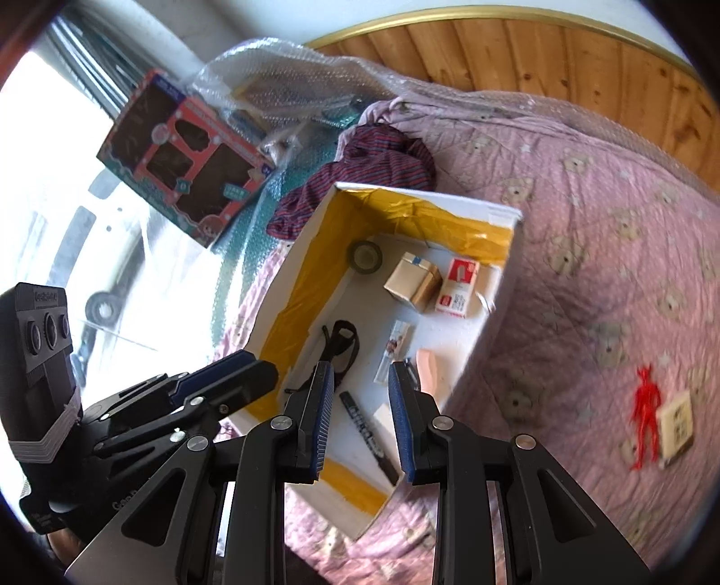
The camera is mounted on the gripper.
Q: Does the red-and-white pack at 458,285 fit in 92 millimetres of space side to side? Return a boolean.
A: True
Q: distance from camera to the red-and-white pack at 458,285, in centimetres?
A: Roughly 31.1 centimetres.
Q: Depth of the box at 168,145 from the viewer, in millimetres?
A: Roughly 502 millimetres.
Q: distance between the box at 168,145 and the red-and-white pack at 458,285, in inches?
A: Roughly 28.6 inches.
